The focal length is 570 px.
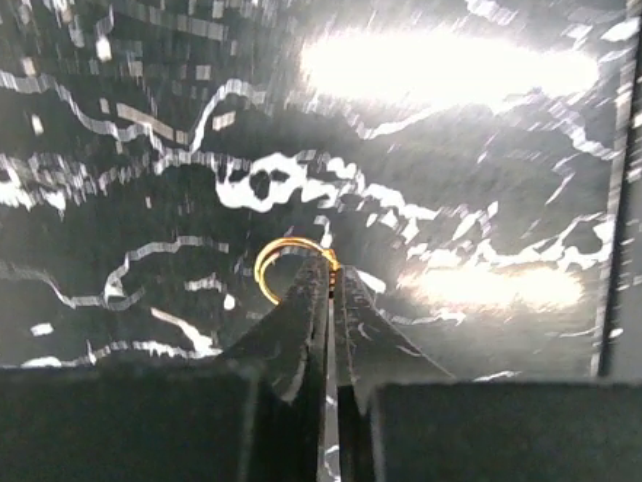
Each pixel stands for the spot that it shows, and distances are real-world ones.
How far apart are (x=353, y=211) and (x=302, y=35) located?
0.293 ft

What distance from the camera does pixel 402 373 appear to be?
8.0 centimetres

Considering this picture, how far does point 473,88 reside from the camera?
27.4 centimetres

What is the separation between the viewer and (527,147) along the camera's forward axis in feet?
0.919

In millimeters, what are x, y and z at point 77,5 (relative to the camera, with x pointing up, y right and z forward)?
(111, -114, 263)

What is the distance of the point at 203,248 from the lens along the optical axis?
287 millimetres

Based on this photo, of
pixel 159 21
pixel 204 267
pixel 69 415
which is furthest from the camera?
pixel 204 267

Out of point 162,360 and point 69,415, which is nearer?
point 69,415

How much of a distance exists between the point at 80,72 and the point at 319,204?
130mm

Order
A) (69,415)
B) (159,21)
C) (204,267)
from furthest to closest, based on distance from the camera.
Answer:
(204,267)
(159,21)
(69,415)

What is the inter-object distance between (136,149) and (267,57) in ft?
0.255

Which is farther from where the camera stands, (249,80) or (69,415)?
(249,80)

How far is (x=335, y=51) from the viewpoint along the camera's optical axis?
0.269 m

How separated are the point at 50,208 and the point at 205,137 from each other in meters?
0.084

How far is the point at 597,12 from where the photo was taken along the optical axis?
0.876 feet

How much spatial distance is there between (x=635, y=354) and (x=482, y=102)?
16.0 cm

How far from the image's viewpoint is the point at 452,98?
0.275 m

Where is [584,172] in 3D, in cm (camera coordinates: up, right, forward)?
(3.5, 13.5, 28.3)

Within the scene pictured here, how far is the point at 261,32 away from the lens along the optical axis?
267mm

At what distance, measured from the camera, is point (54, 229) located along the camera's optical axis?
0.284 metres

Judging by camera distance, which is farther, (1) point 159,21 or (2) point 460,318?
(2) point 460,318

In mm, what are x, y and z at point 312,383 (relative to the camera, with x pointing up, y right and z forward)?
(-19, -1, 77)

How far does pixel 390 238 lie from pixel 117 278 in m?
0.139
